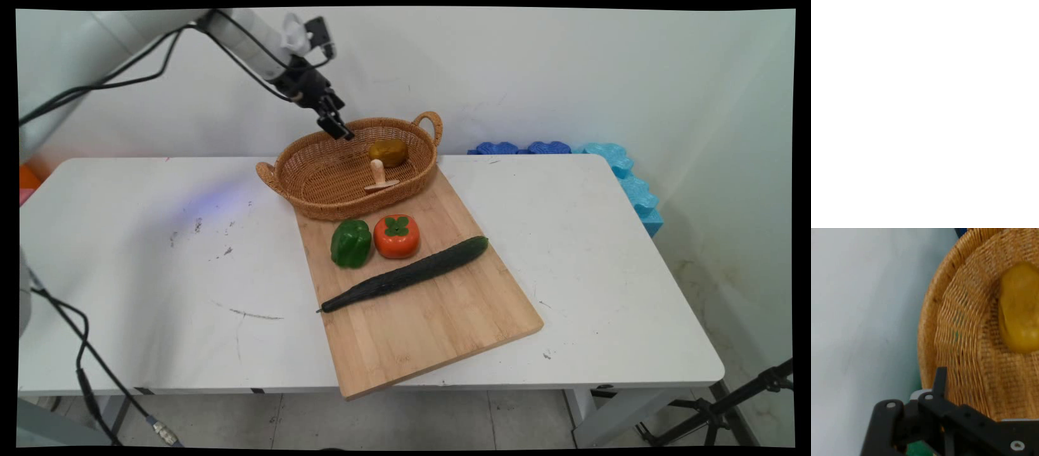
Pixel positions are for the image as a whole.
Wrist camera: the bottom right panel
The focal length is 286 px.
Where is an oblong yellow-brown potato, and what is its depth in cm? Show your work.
Location: (1023, 308)
Opposite edges: (1023, 261), (1023, 353)
Size in the image = 353 - 261 = 92 px
Actual size ≈ 8.8 cm
Depth = focal length * actual size / size in the image = 286 * 8.8 / 92 = 27.4 cm
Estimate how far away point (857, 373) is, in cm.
39.4
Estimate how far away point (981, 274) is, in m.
0.31
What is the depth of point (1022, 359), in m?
0.30
